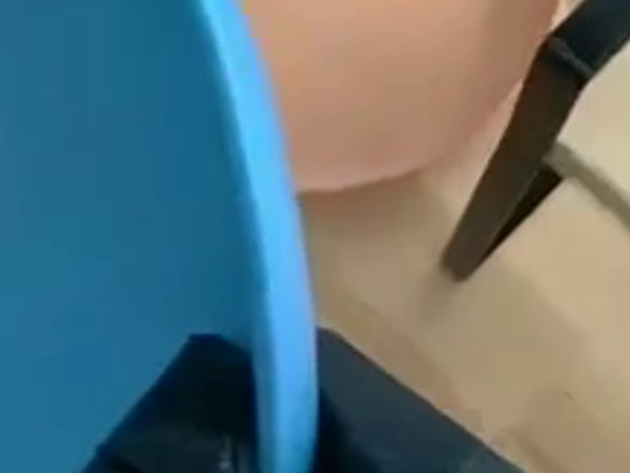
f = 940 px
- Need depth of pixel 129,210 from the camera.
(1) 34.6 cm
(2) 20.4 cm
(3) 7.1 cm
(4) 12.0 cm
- 4
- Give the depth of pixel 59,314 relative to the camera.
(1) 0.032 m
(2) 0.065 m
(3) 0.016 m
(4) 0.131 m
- 4
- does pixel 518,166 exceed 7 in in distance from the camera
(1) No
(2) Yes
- 2
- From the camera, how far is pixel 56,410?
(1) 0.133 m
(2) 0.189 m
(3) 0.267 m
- 1
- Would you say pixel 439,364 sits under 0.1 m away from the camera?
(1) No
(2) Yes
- 1
